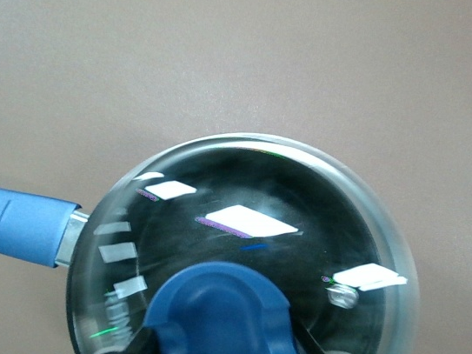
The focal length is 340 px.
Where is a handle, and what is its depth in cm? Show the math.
Pixel: (11, 223)
Edges: (8, 255), (22, 193)
Size in the image = sqrt((22 - 8)^2 + (255 - 193)^2) = 64 px
Actual size: about 3.5 cm
Depth = focal length * actual size / size in the image = 340 * 3.5 / 64 = 18.6 cm
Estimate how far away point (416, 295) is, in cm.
23.5
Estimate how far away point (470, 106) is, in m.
0.26
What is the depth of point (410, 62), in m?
0.26
